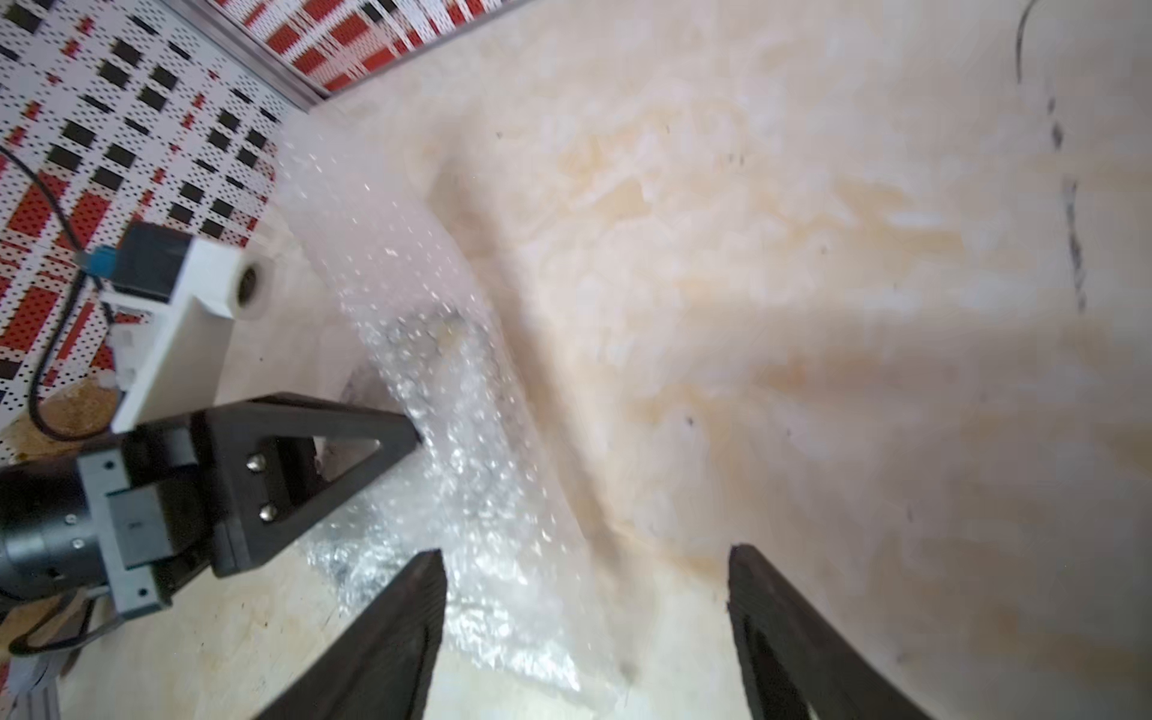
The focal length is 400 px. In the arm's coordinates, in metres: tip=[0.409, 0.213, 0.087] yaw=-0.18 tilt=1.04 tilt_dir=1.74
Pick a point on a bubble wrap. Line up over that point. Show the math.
Bubble wrap: pixel (470, 498)
Spot straight below the gripper: (676, 584)
Gap right in the picture ≈ -0.086 m
Gap up in the picture ≈ 0.031 m
Picture right, in the arm's axes = (cos(yaw), sin(yaw)) = (cos(-0.18), sin(-0.18)) = (0.984, -0.179)
Picture up, in the arm's axes = (-sin(yaw), cos(yaw)) = (0.179, 0.984)
Move = gap right × picture right + gap up × picture up = -0.086 × (0.984, -0.179) + 0.031 × (0.179, 0.984) = (-0.079, 0.046) m
Goal = tip + move = (0.409, 0.213) + (-0.079, 0.046) = (0.330, 0.259) m
Length of the move = √((-0.079)² + 0.046²) = 0.091 m
Lined up before moving (within 0.02 m)? 0.091 ≥ 0.02, so no
